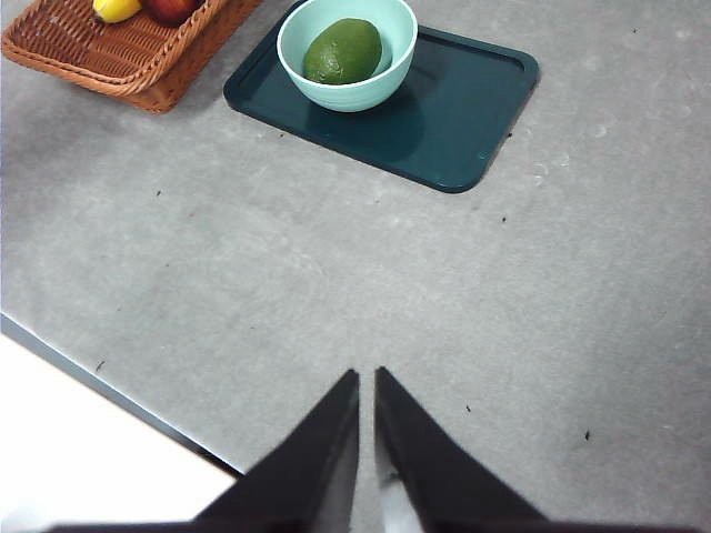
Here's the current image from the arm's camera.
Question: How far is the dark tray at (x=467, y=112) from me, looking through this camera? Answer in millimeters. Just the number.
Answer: 444

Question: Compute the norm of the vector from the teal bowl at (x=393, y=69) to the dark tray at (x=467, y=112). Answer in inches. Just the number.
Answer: 3.2

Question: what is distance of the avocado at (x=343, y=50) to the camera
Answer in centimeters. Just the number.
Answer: 42.3

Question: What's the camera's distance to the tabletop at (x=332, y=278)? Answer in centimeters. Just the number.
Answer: 39.1

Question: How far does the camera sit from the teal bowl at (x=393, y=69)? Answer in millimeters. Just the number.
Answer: 403

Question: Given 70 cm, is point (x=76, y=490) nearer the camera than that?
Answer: yep

